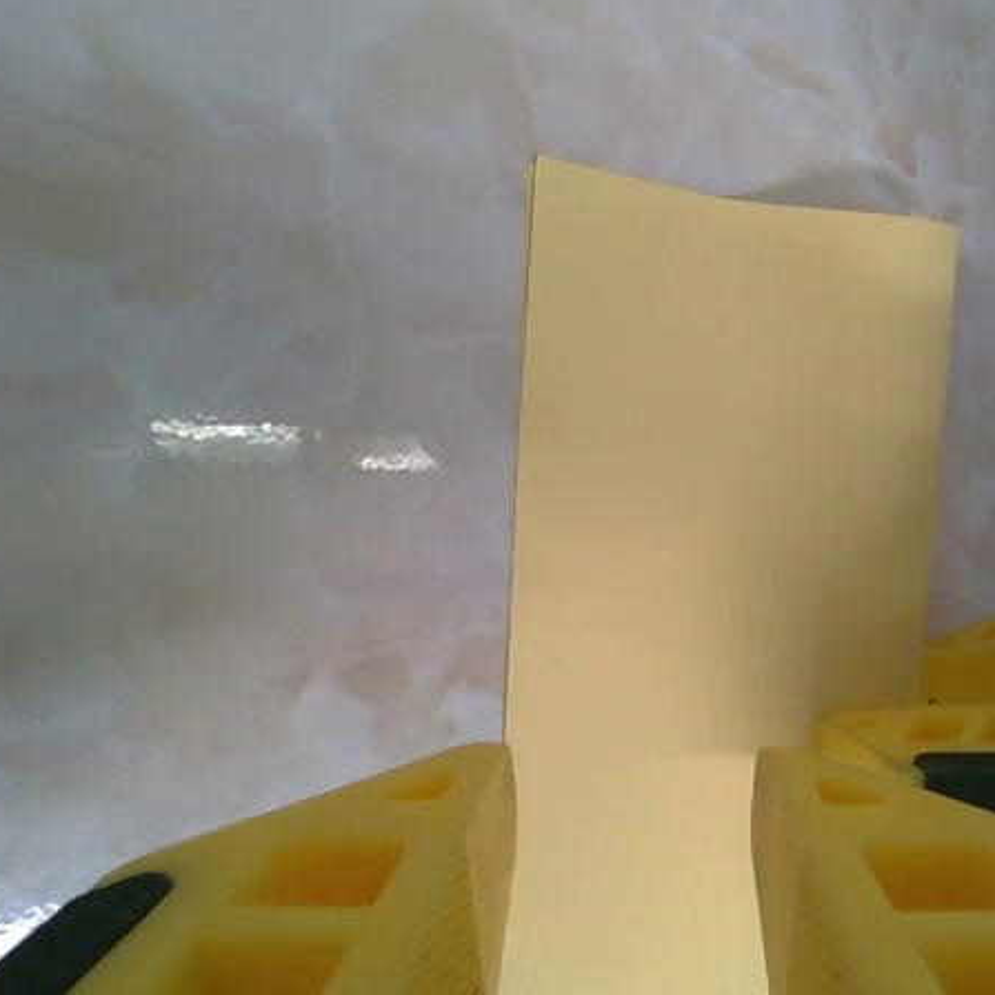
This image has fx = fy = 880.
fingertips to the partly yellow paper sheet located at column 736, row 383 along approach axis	3.2 in
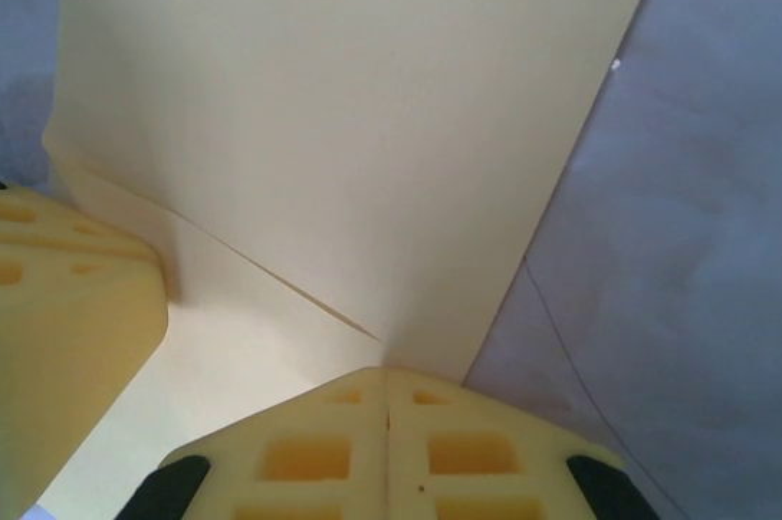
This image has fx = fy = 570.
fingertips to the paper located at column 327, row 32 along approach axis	0.3 in
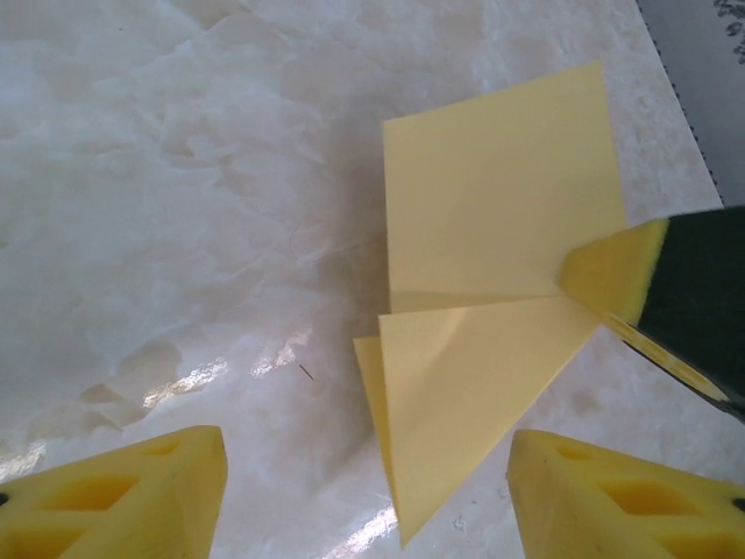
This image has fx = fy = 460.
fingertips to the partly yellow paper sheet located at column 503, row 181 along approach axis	4.5 in
